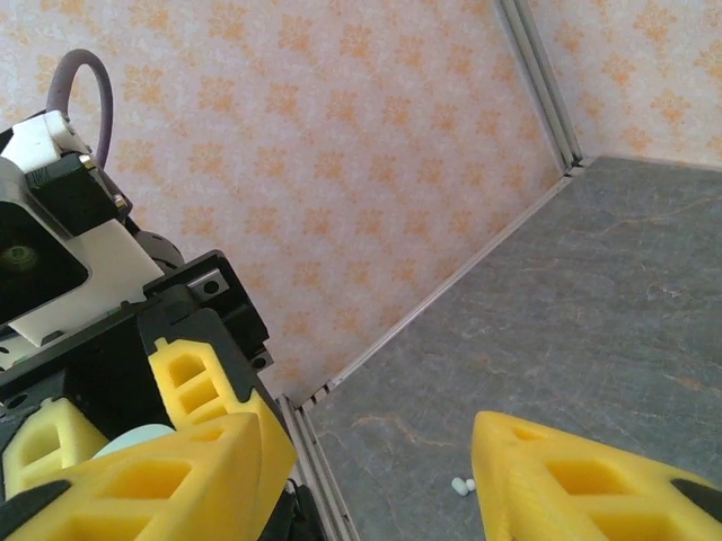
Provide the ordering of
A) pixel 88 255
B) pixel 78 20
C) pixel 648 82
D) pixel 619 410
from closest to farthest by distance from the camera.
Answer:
pixel 88 255
pixel 619 410
pixel 78 20
pixel 648 82

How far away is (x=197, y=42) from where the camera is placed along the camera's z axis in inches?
23.34

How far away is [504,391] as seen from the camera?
1.859 ft

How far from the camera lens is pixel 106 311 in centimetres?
17.0

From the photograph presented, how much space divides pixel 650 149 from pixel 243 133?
0.65 metres

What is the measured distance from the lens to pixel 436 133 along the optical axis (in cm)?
77.0

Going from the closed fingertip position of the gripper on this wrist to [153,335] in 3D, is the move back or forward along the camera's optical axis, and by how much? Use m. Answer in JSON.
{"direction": "forward", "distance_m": 0.054}

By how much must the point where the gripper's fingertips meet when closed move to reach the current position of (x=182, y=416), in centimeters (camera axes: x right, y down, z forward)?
(-5.5, 0.9, 3.7)

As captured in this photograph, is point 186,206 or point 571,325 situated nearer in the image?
point 571,325

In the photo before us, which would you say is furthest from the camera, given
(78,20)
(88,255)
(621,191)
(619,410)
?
(621,191)

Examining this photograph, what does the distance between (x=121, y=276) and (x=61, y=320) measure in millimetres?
27

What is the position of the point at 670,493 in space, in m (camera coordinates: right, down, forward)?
(0.042, 0.031, 0.060)

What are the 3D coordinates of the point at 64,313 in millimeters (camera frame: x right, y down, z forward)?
(-112, 18, 163)

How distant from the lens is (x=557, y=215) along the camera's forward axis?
753 millimetres

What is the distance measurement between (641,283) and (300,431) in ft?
1.82

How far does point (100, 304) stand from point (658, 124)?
0.79 m

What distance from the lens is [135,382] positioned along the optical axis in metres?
0.17

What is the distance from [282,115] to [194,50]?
0.14 m

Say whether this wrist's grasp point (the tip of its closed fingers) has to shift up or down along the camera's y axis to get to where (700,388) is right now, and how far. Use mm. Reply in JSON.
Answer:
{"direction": "down", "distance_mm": 88}

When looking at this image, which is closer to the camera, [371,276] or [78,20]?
[78,20]

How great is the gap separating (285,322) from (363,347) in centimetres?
17.0

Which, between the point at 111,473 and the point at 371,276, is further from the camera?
the point at 371,276

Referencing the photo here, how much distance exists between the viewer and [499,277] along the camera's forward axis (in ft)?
2.38

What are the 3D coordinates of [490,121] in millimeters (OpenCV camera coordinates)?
(227, -265, 800)

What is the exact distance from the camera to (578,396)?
50.9 cm

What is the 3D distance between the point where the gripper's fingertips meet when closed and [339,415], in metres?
0.65

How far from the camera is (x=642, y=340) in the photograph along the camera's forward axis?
513 mm
